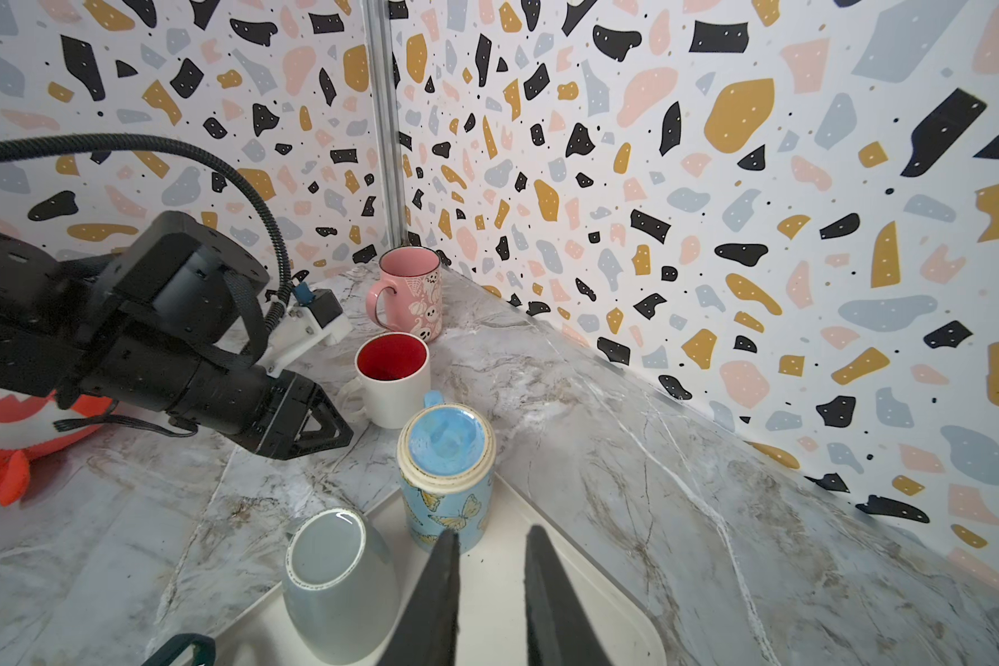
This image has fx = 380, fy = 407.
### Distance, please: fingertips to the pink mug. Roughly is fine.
Roughly 445 mm

